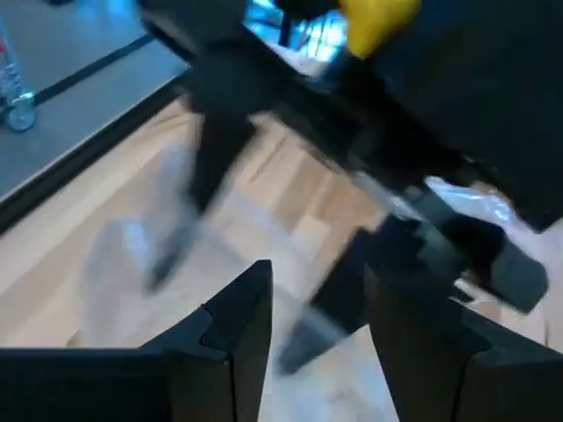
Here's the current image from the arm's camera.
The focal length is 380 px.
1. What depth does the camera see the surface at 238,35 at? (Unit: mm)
112 millimetres
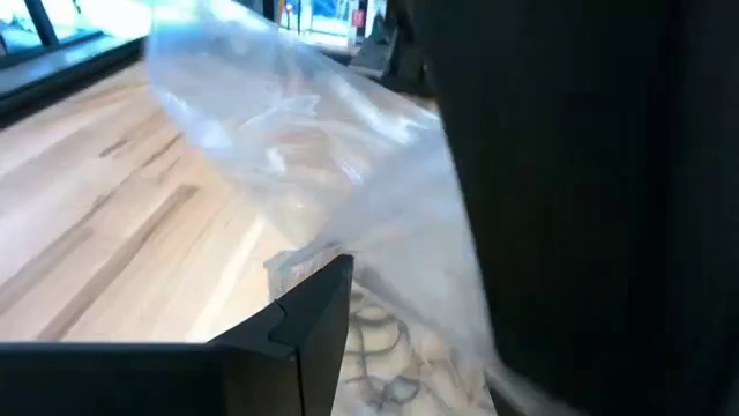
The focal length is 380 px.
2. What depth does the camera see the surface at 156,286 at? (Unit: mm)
240 millimetres
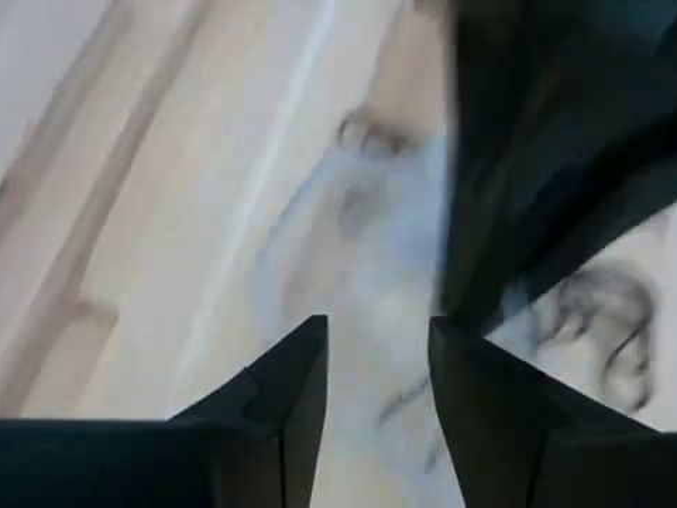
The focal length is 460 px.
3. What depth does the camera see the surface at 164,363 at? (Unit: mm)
235 millimetres
